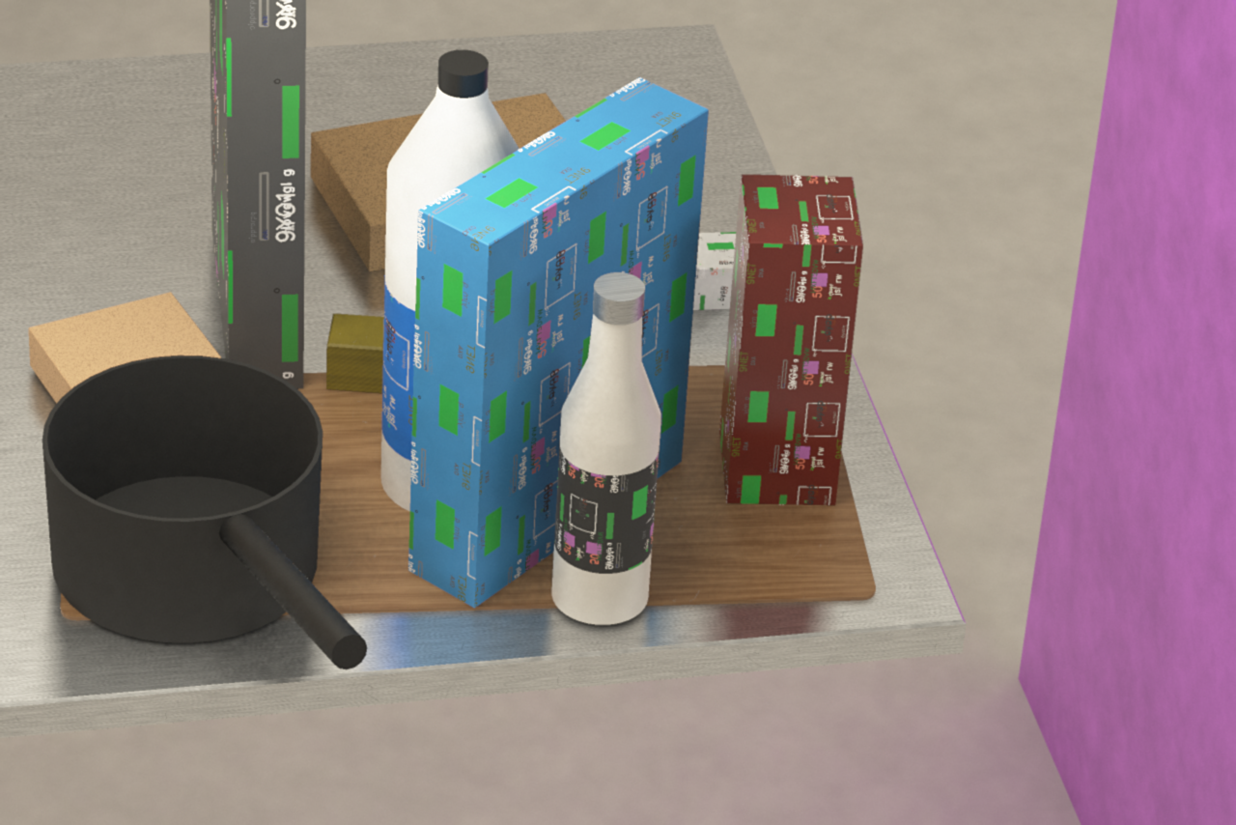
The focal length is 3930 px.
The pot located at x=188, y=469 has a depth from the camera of 2.50m.
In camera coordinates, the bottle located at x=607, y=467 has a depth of 2.34m.
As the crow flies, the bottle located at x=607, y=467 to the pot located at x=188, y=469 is 0.31m.
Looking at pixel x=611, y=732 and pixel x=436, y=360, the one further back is pixel x=611, y=732.
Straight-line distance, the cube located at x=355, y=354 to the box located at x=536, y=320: 0.27m.
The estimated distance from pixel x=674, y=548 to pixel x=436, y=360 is 0.23m.
